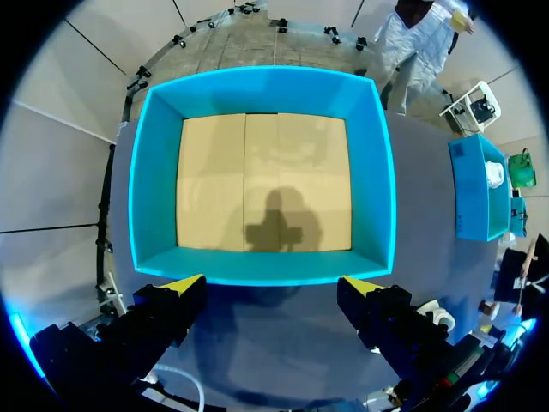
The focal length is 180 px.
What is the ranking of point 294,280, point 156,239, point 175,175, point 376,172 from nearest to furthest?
point 294,280, point 376,172, point 156,239, point 175,175

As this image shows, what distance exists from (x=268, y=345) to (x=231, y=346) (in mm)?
91

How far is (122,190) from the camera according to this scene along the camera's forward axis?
1.115 feet

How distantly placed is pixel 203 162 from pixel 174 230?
151mm

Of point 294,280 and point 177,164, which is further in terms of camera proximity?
point 177,164

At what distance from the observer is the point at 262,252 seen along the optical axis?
33.3 centimetres

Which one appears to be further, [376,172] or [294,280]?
[376,172]

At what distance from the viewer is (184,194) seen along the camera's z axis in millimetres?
337

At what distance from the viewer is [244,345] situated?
0.344 metres

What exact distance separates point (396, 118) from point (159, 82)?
1880 millimetres

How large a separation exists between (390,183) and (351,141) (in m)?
0.154

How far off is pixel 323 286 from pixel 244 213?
0.221m

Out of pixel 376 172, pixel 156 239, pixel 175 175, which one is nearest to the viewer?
pixel 376 172

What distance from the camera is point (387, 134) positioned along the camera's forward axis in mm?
205

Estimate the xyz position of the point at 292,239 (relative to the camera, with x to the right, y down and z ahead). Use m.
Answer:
(0.036, 0.056, 0.339)

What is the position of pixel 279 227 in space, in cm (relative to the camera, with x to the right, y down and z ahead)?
(1.2, 3.3, 33.9)

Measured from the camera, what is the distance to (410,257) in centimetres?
34.6

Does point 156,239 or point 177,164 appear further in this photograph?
point 177,164

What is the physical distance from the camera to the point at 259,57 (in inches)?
43.25

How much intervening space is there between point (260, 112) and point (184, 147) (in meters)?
0.174

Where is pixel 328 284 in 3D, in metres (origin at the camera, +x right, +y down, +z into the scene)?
(0.115, 0.155, 0.344)

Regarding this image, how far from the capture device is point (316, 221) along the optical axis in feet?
1.114

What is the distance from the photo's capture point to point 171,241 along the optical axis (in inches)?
12.49
